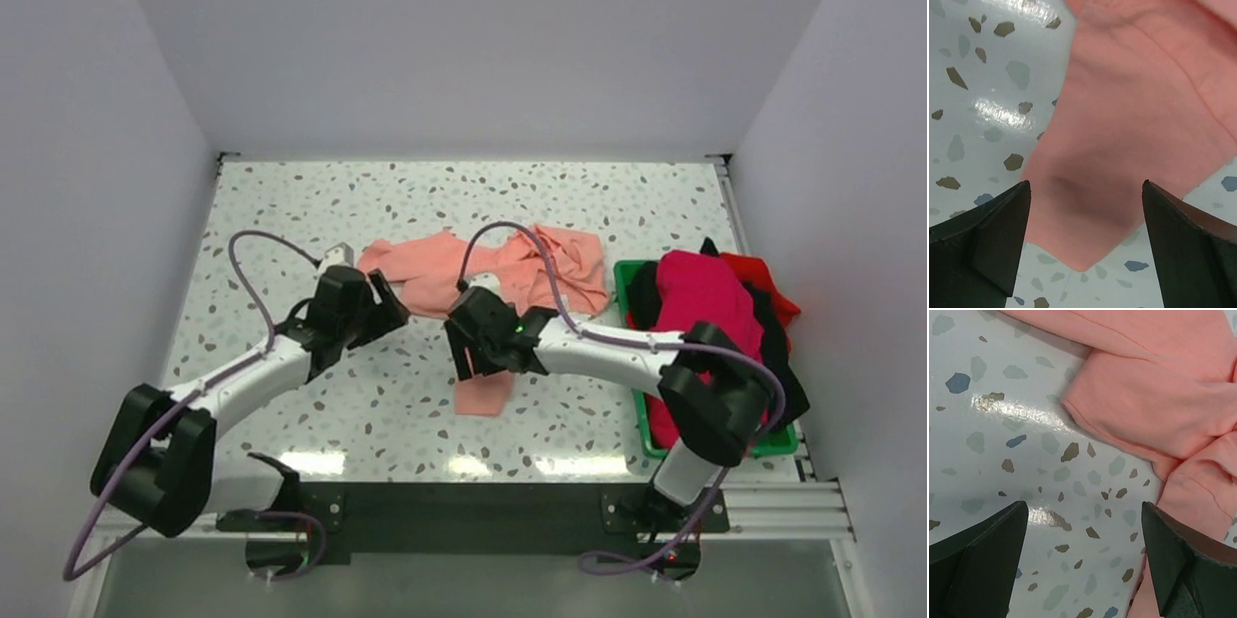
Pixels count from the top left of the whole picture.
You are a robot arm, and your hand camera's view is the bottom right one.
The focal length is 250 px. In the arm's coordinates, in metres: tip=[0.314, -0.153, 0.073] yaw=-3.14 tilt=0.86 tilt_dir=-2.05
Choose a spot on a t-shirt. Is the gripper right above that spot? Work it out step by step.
T-shirt: pixel (1176, 406)
Where the gripper would land: (1048, 487)
Error right in the picture ~ 0.099 m
Error up in the picture ~ 0.068 m
Picture right, in the arm's axes = (cos(yaw), sin(yaw)) = (cos(-3.14), sin(-3.14)) = (-1.000, -0.002)
Picture up, in the arm's axes = (-sin(yaw), cos(yaw)) = (0.002, -1.000)
Move = error right * picture right + error up * picture up = 0.099 * (-1.000, -0.002) + 0.068 * (0.002, -1.000) = (-0.099, -0.068) m
Goal = tip + move = (0.314, -0.153) + (-0.099, -0.068) = (0.215, -0.221) m
Length of the move = sqrt((-0.099)**2 + (-0.068)**2) = 0.120 m
Lined up (within 0.02 m)? 0.120 >= 0.02, so no
